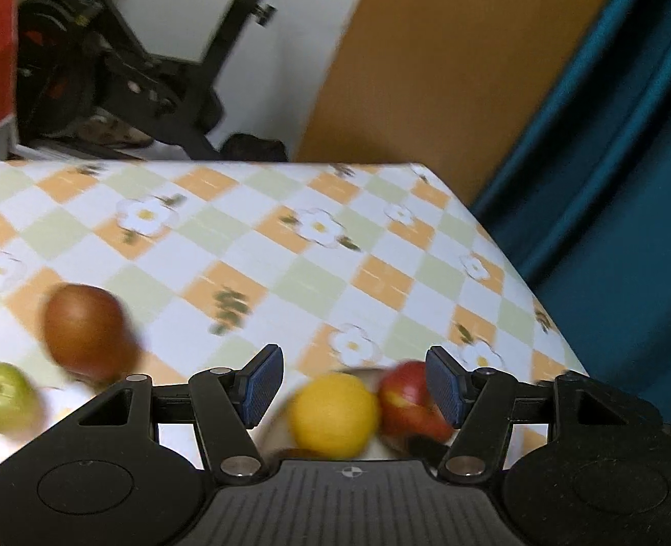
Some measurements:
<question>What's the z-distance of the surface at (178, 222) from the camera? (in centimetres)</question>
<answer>33.5 centimetres.</answer>
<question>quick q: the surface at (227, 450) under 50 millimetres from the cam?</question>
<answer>No.</answer>
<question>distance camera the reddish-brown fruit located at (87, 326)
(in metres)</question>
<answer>0.189 metres.</answer>
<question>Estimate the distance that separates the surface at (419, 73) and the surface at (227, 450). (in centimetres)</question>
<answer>53.2 centimetres.</answer>
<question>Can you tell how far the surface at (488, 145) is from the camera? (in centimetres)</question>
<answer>54.2 centimetres.</answer>
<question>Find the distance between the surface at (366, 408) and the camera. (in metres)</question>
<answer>0.221 metres.</answer>
